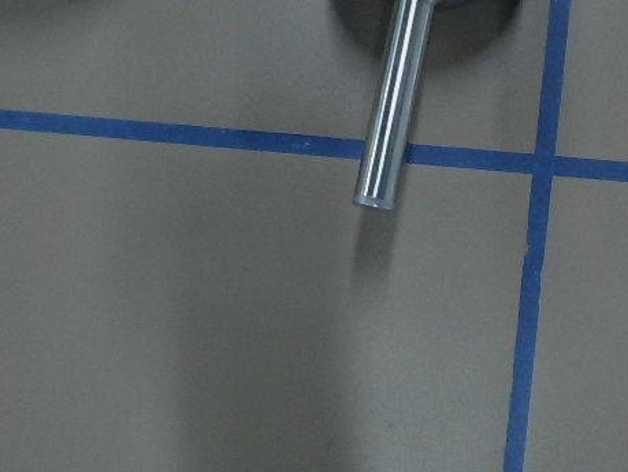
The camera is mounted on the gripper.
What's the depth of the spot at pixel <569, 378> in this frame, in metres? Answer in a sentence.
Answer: Seen from the camera, the spot at pixel <569, 378> lies at a depth of 0.310 metres.
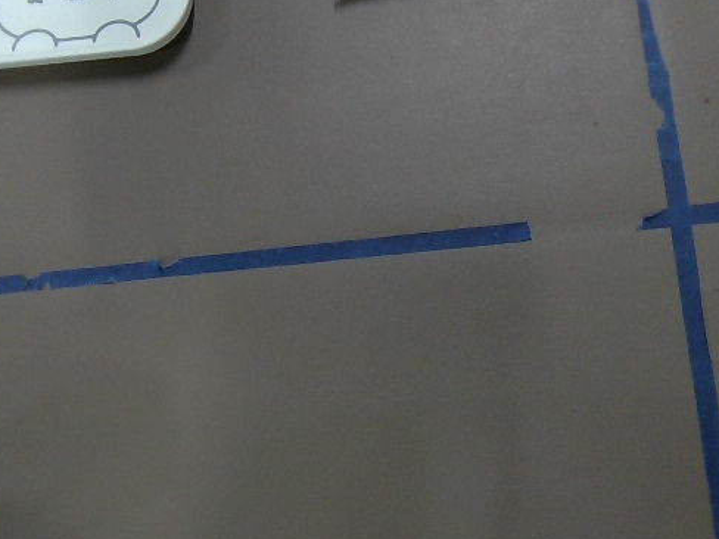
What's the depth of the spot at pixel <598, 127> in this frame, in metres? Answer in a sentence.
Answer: Seen from the camera, the spot at pixel <598, 127> lies at a depth of 0.352 metres.
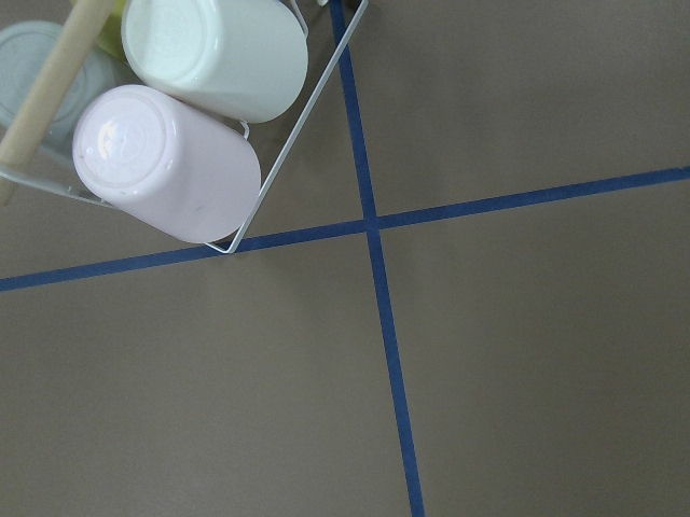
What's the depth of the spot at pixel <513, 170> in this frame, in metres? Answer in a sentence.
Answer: Seen from the camera, the spot at pixel <513, 170> lies at a depth of 0.382 metres.
